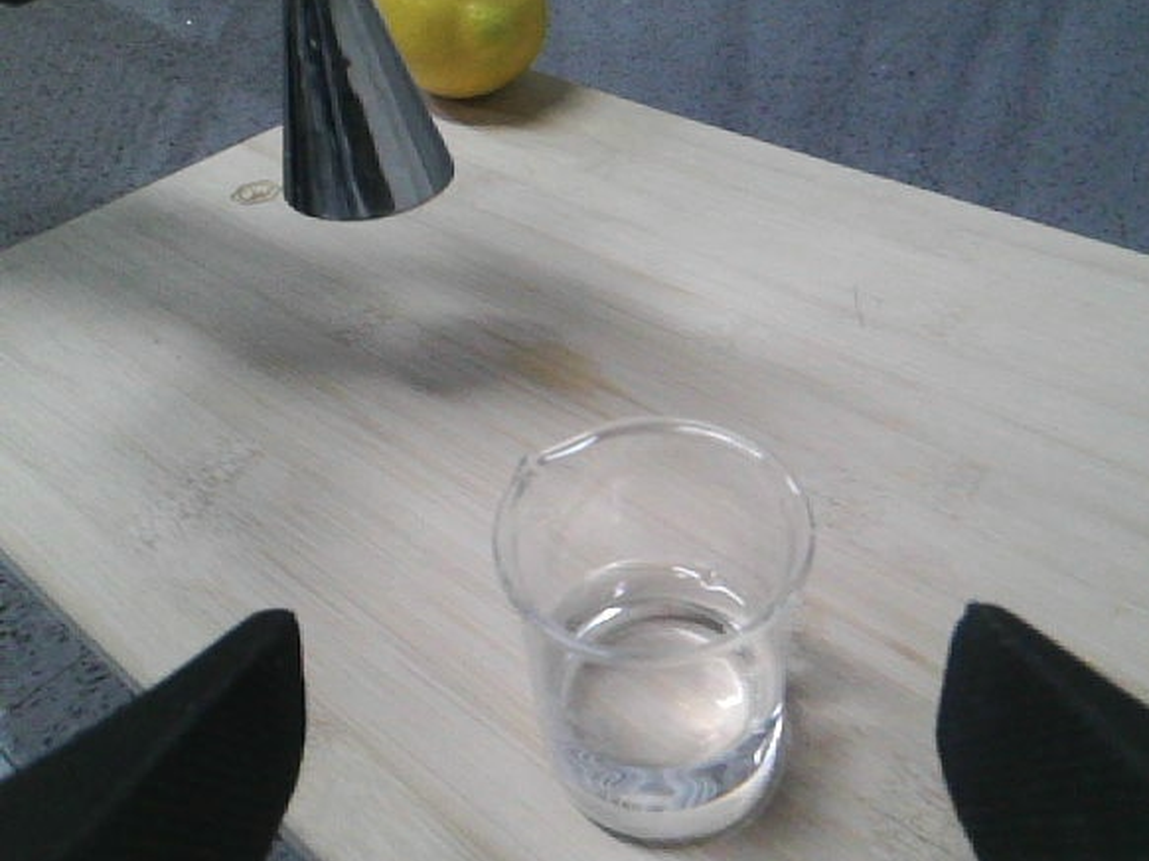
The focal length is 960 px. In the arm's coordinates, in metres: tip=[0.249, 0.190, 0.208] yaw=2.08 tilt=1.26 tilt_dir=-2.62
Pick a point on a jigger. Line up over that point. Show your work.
Jigger: pixel (366, 153)
Going straight down, the gripper lands: below the picture
Error right in the picture ≈ -0.059 m
Error up in the picture ≈ 0.138 m
Picture right, in the arm's axes = (cos(yaw), sin(yaw)) = (cos(2.08), sin(2.08)) = (-0.487, 0.873)
Picture up, in the arm's axes = (-sin(yaw), cos(yaw)) = (-0.873, -0.487)
Move = error right × picture right + error up × picture up = -0.059 × (-0.487, 0.873) + 0.138 × (-0.873, -0.487) = (-0.092, -0.119) m
New position = tip + move = (0.249, 0.190) + (-0.092, -0.119) = (0.157, 0.071) m
Distance to move = √((-0.092)² + (-0.119)²) = 0.150 m
Lined up before moving (within 0.02 m)? 0.150 ≥ 0.02, so no
